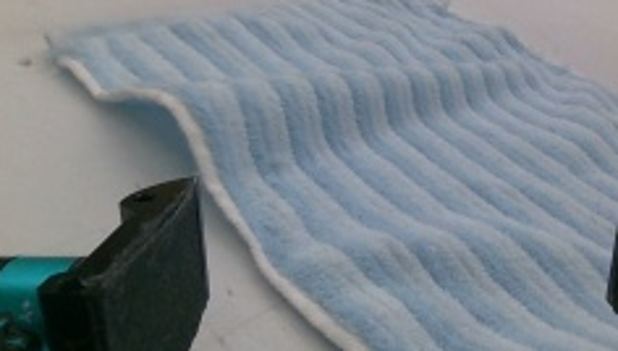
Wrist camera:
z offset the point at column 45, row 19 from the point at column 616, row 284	20.5 cm
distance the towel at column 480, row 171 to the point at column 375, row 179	5.2 cm
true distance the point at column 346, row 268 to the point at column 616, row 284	10.4 cm
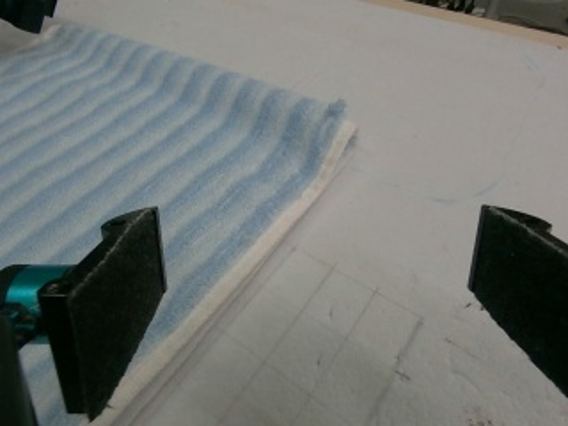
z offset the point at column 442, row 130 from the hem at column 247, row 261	5.7 cm
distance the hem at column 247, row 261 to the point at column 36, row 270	9.5 cm
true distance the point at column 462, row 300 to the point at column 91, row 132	21.3 cm
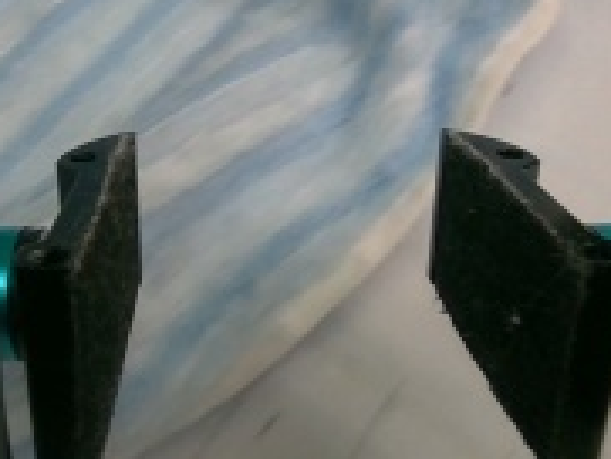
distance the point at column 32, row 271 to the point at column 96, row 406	1.8 cm
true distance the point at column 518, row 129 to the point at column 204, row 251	6.9 cm
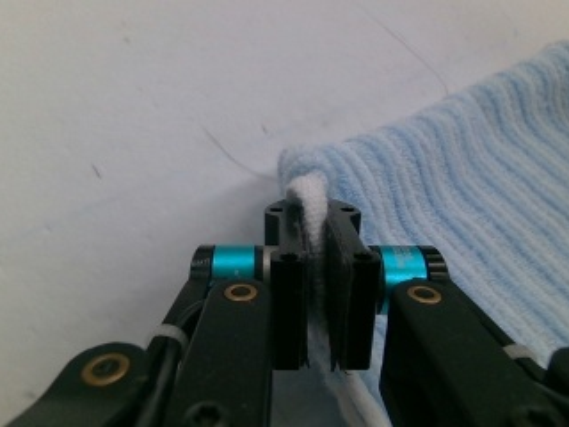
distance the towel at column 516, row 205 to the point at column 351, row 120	8.3 cm
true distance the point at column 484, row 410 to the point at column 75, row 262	10.2 cm
